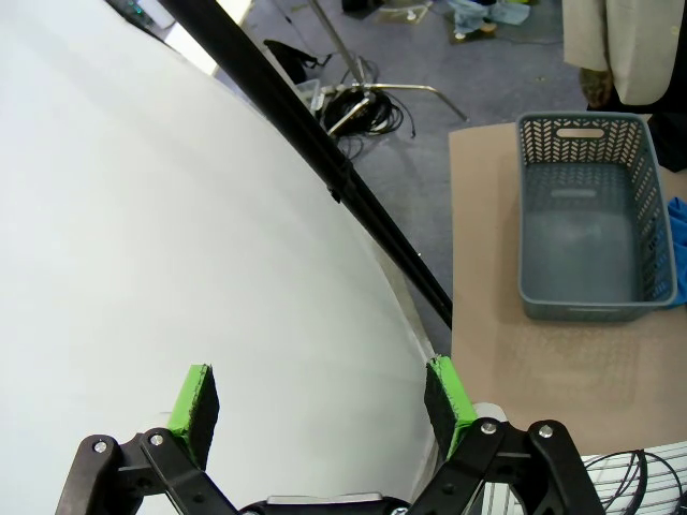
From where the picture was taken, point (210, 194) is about 64.1 cm away.
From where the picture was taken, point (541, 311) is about 48.5 cm away.
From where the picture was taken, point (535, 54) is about 173.8 cm away.
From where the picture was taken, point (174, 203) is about 53.4 cm away.
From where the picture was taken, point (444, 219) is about 163.6 cm away.
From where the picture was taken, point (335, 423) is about 64.2 cm away.
